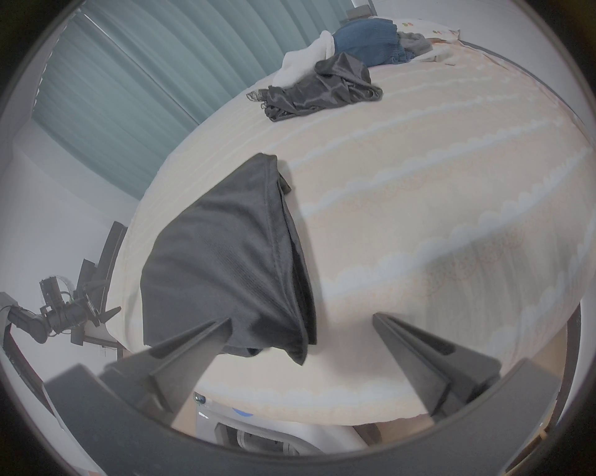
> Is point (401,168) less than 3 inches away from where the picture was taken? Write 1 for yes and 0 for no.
0
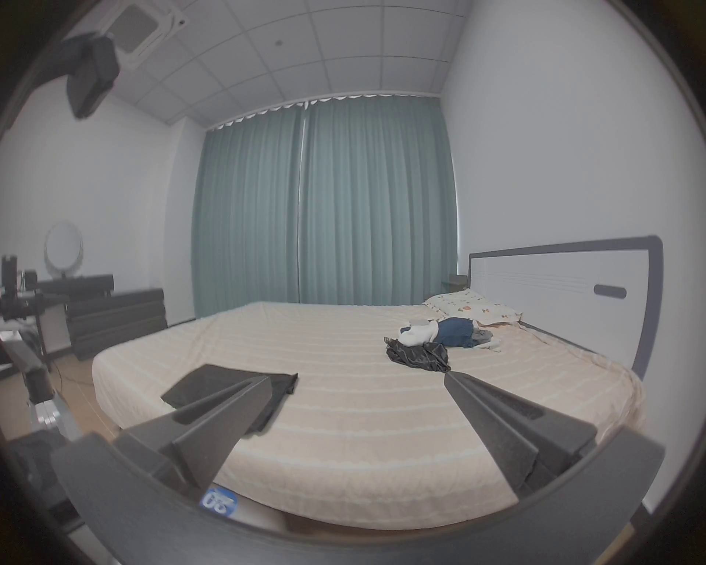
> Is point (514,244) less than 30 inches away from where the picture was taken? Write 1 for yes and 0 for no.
0
